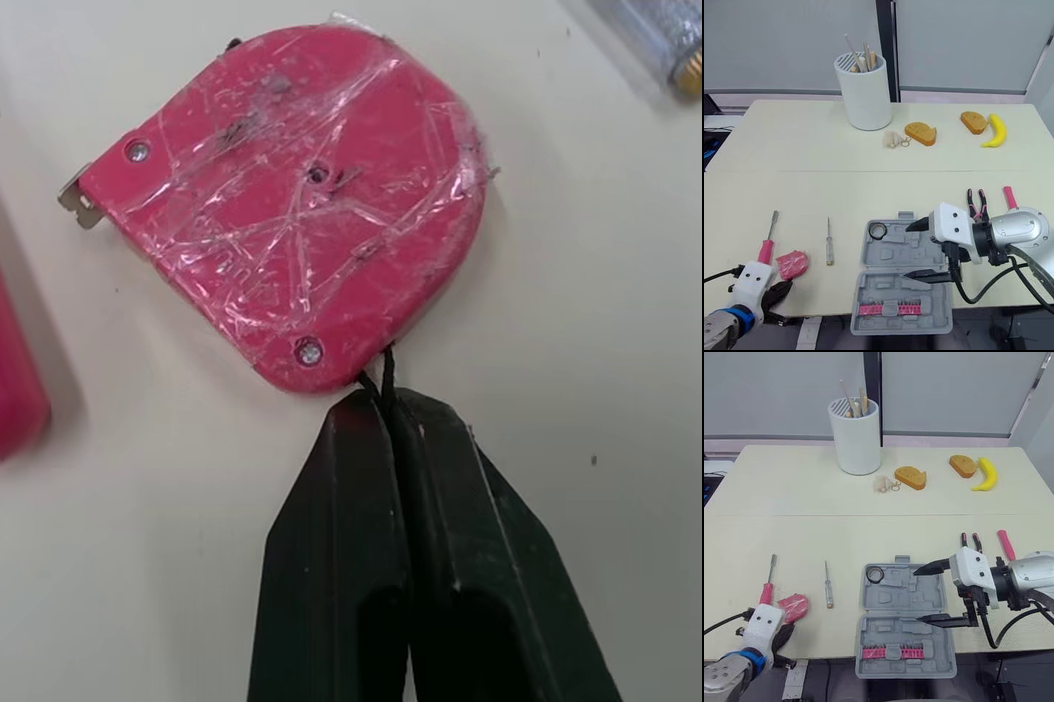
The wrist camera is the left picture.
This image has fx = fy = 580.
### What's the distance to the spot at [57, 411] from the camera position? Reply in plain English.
That's 10.5 centimetres.

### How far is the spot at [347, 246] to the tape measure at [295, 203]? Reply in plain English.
It comes to 1.1 centimetres.

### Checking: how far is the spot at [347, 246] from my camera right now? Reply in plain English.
About 9.3 centimetres from the camera.

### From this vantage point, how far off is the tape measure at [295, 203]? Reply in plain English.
Its depth is about 9.5 centimetres.

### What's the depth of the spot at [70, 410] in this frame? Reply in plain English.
10.5 centimetres or so.

